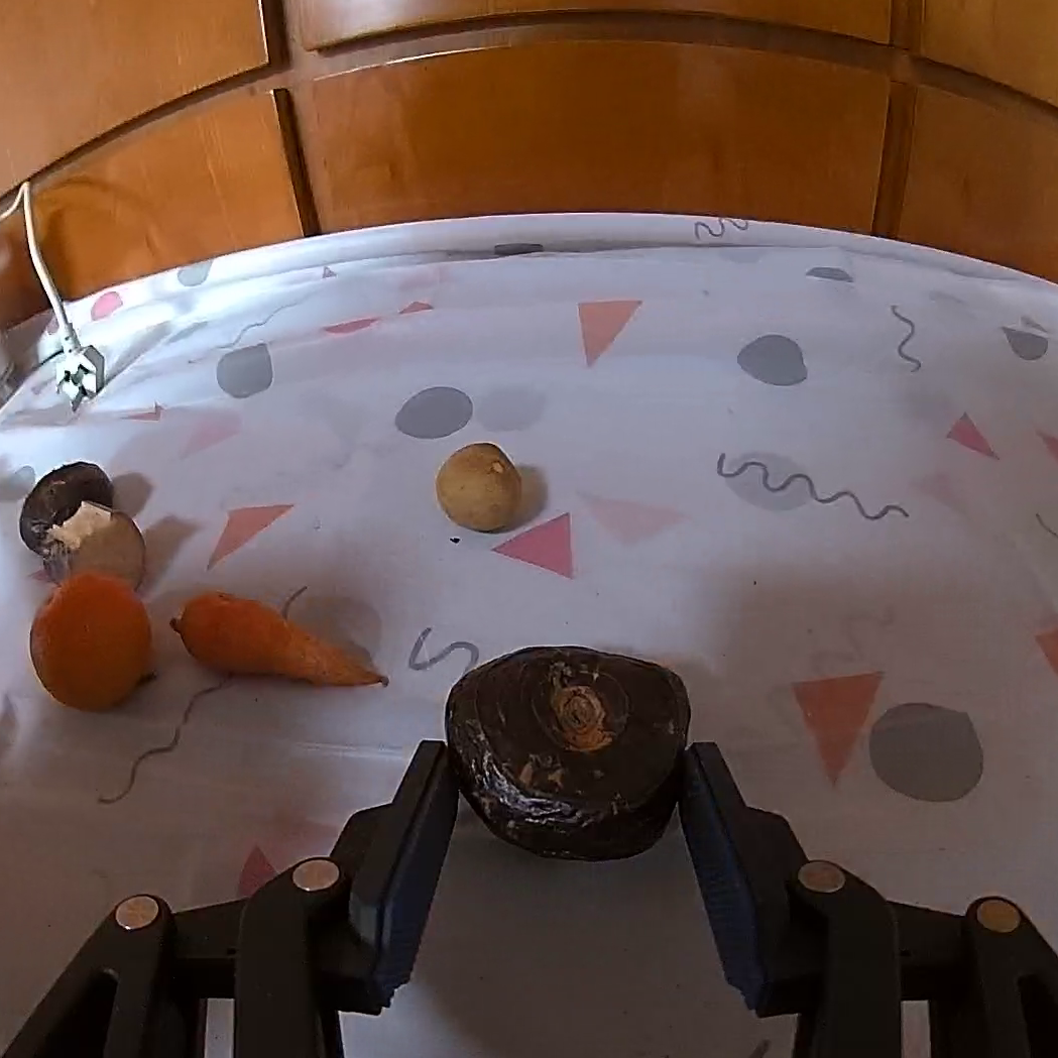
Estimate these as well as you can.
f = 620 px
Ignoring perspective, the bigger of the dark fruit at (x=566, y=740) and the small tan round fruit at (x=476, y=485) is the dark fruit.
Toward the small tan round fruit at (x=476, y=485), the dark fruit at (x=566, y=740) needs a camera-frame move of 3 centimetres left, 6 centimetres up and 7 centimetres forward.
